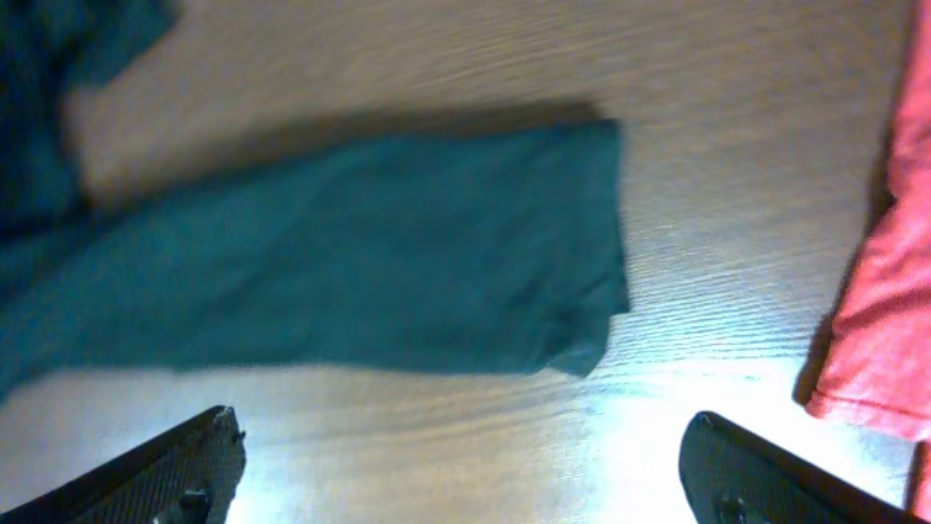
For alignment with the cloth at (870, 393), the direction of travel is right.
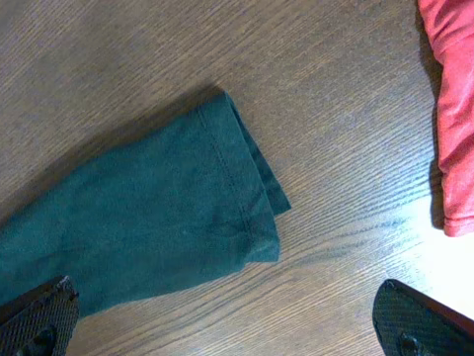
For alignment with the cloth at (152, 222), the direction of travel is left.
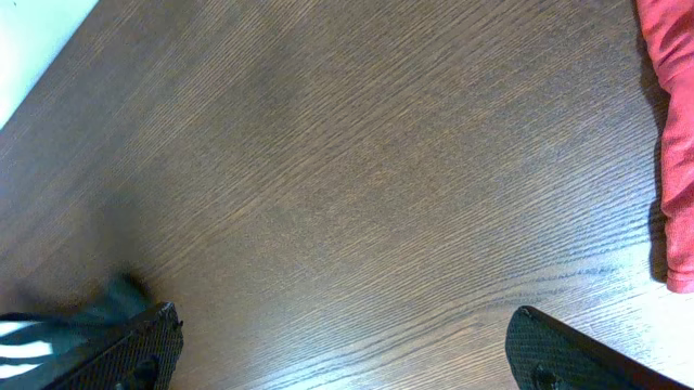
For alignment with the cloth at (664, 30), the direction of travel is right.
